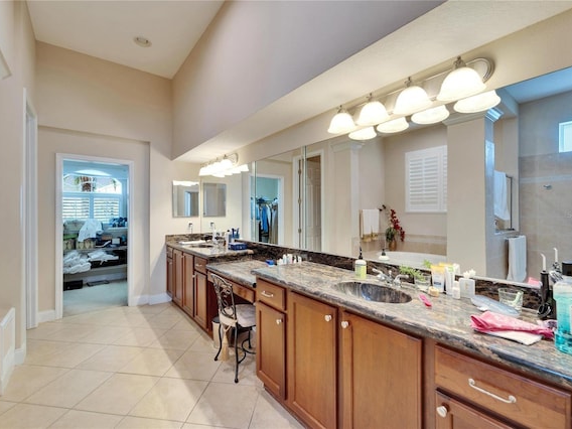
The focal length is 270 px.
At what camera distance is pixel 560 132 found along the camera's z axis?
4.28 feet

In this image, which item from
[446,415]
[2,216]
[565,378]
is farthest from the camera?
[2,216]

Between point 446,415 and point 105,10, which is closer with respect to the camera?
point 446,415

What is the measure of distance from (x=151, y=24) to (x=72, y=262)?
14.8ft

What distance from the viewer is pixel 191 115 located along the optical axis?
11.5 feet

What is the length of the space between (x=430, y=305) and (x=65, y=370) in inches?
119

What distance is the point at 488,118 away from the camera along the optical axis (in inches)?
59.8

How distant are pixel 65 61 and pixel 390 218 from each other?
14.6ft

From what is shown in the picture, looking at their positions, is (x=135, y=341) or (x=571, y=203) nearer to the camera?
(x=571, y=203)

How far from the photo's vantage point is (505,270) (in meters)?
1.45

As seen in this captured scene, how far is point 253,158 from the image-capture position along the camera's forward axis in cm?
346

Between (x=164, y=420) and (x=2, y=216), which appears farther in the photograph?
(x=2, y=216)

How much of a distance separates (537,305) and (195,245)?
3.64 meters

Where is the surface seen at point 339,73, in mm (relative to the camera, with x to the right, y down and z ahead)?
(326, -861, 1662)

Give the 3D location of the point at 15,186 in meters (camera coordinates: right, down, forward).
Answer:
(-2.42, -0.25, 2.38)

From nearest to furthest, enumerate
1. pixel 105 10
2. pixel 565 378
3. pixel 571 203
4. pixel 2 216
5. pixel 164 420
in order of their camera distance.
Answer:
pixel 565 378
pixel 571 203
pixel 164 420
pixel 2 216
pixel 105 10

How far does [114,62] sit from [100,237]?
13.2 ft

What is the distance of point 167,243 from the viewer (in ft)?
13.9

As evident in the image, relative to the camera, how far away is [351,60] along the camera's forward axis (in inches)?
60.0

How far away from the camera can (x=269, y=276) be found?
1.95 meters

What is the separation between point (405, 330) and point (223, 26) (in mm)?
3107

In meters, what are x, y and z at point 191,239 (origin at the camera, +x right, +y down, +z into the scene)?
(-1.55, 0.41, 4.44)

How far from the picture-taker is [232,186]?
400 cm
